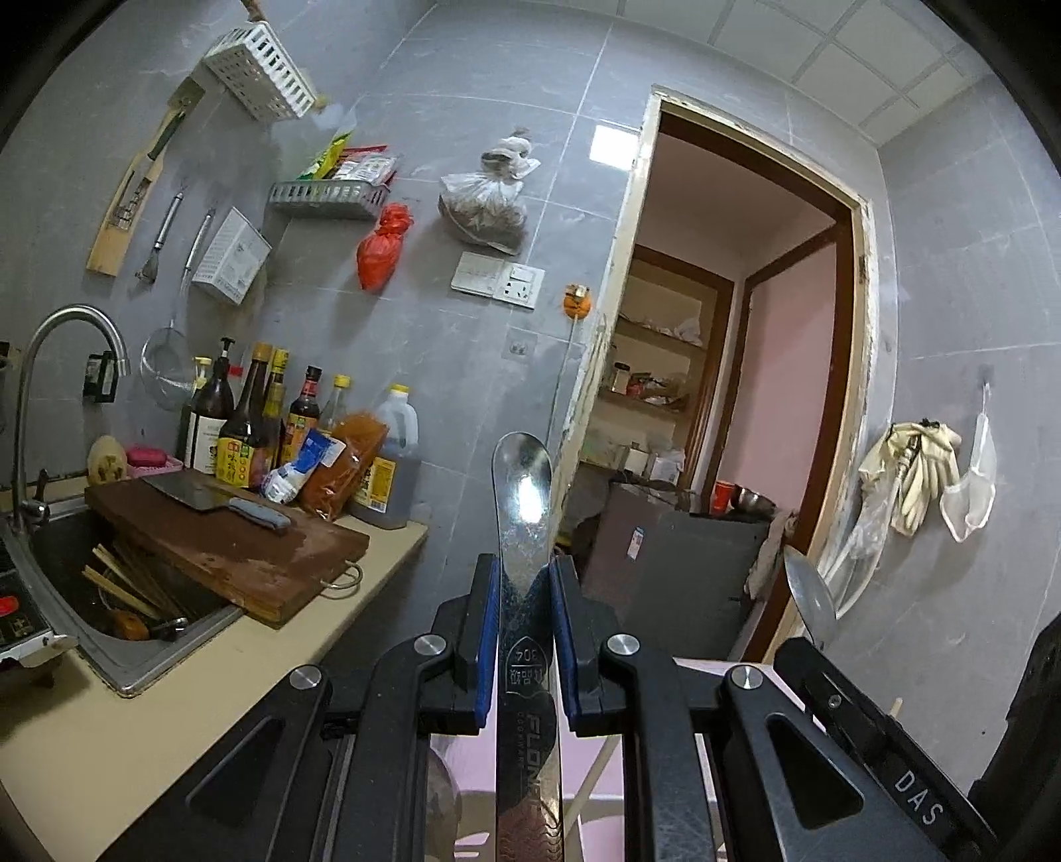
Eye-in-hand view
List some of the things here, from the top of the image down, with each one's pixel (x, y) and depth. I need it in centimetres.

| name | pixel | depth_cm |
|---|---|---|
| clear plastic bag | [485, 206] | 63.7 |
| red plastic bag | [378, 254] | 65.8 |
| white plastic basket | [227, 269] | 53.0 |
| glass sauce bottle | [272, 409] | 65.3 |
| glass sauce bottle | [335, 410] | 73.3 |
| glass sauce bottle | [304, 414] | 69.9 |
| glass sauce bottle | [242, 455] | 55.8 |
| kitchen knife | [183, 486] | 44.8 |
| brown plastic bag | [327, 491] | 61.9 |
| plastic jug | [384, 498] | 67.3 |
| wooden cutting board | [270, 575] | 34.6 |

